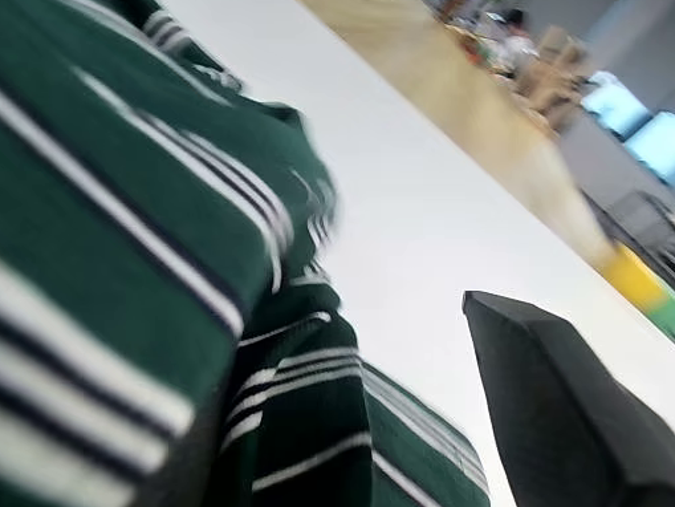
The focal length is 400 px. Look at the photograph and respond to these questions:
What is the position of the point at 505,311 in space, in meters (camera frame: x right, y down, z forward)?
(0.033, 0.011, 0.078)

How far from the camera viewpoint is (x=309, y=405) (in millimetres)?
88

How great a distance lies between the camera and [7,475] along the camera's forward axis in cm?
5.2

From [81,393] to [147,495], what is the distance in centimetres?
2.0

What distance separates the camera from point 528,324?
68 mm

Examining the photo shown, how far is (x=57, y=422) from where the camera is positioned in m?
0.059

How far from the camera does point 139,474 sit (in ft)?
0.194

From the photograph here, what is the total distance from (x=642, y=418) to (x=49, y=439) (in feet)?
0.275

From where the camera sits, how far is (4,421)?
5.9cm

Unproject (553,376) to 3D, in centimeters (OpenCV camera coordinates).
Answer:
(3.3, 1.9, 6.0)

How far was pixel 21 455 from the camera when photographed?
0.179ft

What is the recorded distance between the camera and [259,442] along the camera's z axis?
8.1 centimetres

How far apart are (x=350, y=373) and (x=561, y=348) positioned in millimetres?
48

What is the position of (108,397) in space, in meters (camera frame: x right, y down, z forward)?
(-0.037, 0.023, 0.063)

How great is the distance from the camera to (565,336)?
2.61 inches
